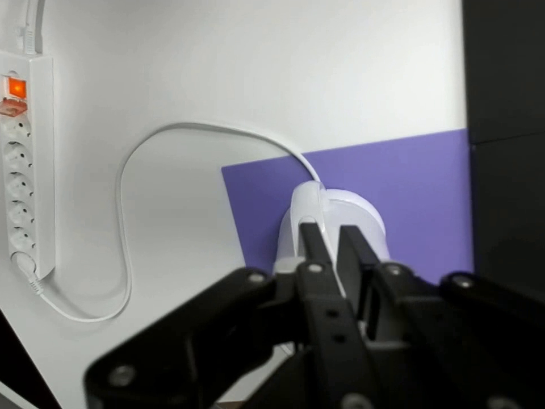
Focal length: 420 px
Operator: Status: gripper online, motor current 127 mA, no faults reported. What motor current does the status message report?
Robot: The reported motor current is 127 mA.
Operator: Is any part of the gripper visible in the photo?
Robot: Yes, its dark fingers are visible at the bottom.
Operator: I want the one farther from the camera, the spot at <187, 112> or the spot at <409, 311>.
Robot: The spot at <187, 112>
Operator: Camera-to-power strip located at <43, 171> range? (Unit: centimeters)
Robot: 55.3 centimeters
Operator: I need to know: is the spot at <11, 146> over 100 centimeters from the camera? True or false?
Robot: False
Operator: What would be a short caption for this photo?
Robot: Robot gripper over a corded white object
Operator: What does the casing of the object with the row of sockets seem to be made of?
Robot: White plastic
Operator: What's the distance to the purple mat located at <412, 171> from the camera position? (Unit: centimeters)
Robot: 50.1 centimeters
